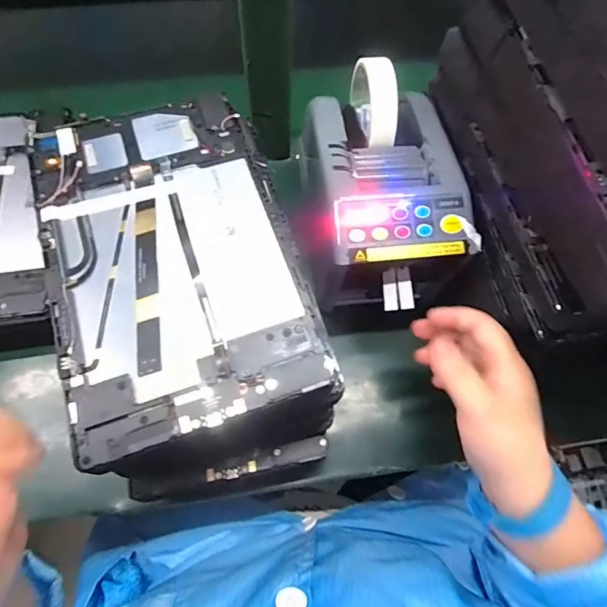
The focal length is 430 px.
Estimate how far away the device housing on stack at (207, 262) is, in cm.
27.7
